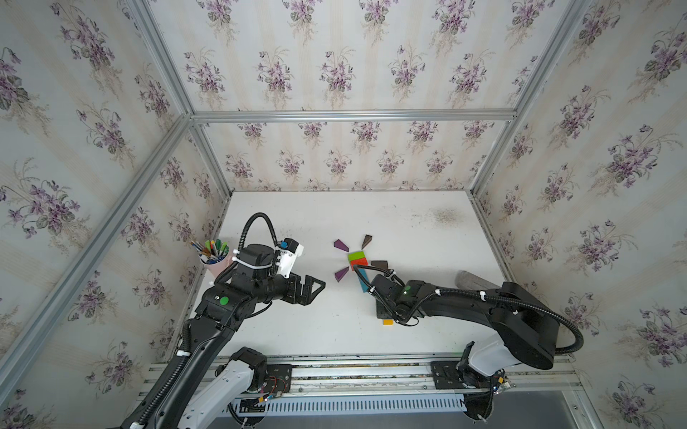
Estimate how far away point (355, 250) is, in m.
1.013
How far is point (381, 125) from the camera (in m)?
1.028
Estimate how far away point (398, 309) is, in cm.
63.4
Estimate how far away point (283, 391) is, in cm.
71.7
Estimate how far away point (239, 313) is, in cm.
47.1
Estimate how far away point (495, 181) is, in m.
1.153
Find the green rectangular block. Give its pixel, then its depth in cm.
(356, 255), 99.9 cm
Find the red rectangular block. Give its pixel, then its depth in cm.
(352, 256), 100.5 cm
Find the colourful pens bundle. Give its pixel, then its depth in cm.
(212, 251), 90.2 cm
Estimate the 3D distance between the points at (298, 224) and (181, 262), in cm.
44.4
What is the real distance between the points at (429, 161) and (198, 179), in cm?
96.7
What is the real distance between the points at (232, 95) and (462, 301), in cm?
95.2
